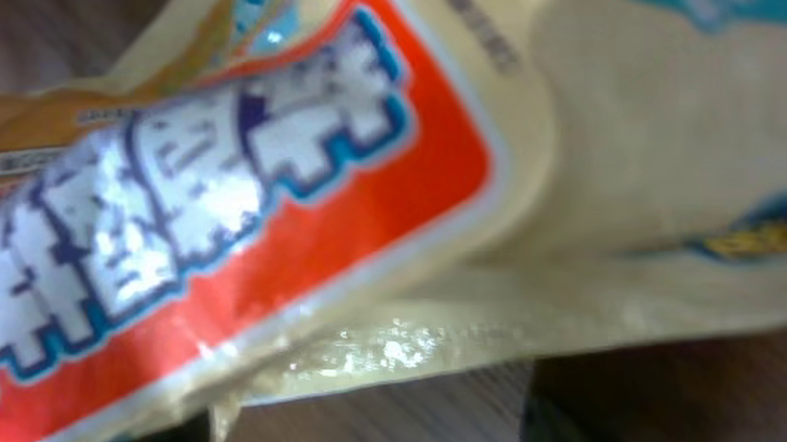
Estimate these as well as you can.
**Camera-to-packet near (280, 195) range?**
5.2 cm

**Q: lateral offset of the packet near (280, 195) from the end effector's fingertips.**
Left: 0.9 cm

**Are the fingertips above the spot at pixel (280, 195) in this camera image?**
No

